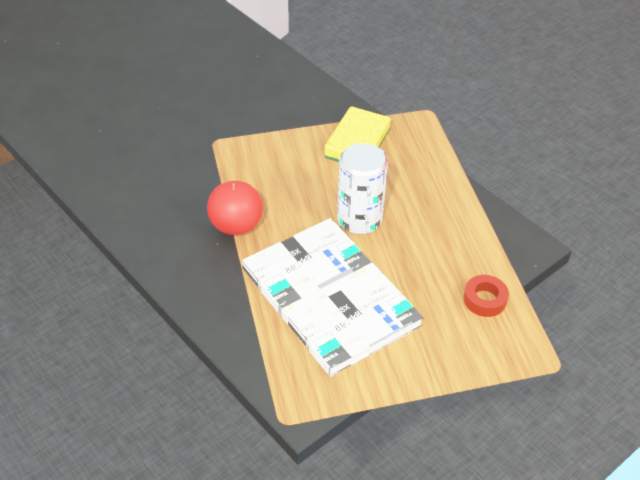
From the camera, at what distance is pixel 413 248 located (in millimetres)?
1300

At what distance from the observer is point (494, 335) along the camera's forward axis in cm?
119.7

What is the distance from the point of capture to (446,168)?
4.644 feet

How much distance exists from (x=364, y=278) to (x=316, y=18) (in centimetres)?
215.4

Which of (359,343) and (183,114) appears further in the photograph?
(183,114)

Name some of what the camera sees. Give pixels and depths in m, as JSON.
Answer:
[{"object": "sponge", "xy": [357, 132], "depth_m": 1.432}]

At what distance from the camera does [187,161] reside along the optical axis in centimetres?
141.7

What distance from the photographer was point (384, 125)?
1445 millimetres

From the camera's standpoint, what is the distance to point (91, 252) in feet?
8.046

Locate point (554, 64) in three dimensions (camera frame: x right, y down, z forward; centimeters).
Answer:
(78.7, -58.9, 306.1)

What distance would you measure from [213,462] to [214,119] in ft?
2.900

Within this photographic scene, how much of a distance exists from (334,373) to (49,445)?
1.139m

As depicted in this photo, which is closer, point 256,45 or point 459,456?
point 256,45

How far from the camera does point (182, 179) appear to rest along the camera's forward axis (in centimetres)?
138.9

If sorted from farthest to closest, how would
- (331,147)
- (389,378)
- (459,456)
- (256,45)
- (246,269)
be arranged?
(459,456)
(256,45)
(331,147)
(246,269)
(389,378)

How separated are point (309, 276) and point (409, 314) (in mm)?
146

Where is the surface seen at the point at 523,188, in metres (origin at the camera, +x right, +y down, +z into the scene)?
(0.591, -0.150, 2.650)

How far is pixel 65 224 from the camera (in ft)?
8.272
